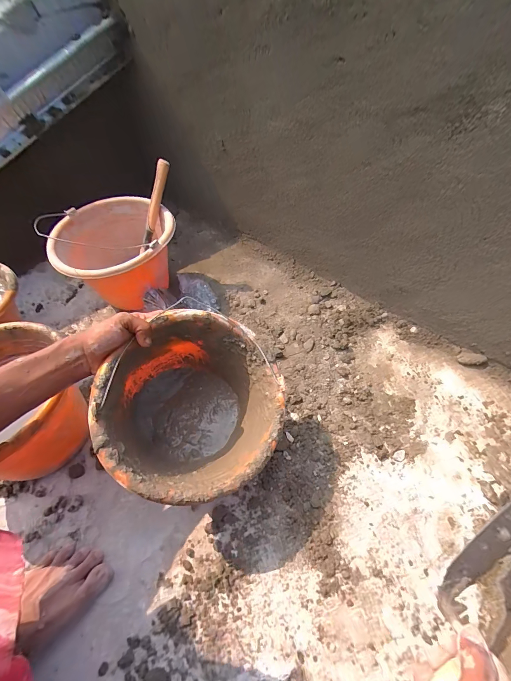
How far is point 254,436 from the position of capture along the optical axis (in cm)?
45.0

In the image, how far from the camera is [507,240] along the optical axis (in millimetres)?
475

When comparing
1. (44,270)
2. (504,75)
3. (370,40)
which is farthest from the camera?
(44,270)

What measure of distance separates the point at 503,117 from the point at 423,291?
30.3cm

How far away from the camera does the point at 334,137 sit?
21.17 inches

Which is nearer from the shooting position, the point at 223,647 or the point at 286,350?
the point at 223,647

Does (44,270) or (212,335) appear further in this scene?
(44,270)

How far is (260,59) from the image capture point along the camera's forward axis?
542mm

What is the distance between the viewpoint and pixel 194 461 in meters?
0.479

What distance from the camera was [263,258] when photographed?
32.47 inches

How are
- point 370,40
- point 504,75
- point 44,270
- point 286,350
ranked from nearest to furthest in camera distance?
point 504,75, point 370,40, point 286,350, point 44,270

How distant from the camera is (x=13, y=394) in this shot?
334mm

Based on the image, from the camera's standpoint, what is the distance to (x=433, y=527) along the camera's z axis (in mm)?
468

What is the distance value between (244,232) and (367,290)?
373mm

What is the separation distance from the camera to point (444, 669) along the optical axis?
258 mm

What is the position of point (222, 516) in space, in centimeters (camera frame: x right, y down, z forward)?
(-5.2, 27.9, 47.8)

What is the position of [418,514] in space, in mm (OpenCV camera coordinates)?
(258, 276, 478)

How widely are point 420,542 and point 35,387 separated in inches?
22.52

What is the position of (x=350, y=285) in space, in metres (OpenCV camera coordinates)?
(0.231, -0.133, 0.737)

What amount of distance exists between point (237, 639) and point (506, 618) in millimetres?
353

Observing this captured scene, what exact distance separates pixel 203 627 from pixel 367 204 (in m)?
0.721

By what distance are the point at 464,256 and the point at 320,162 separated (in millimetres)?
316

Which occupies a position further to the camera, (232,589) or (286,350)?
(286,350)
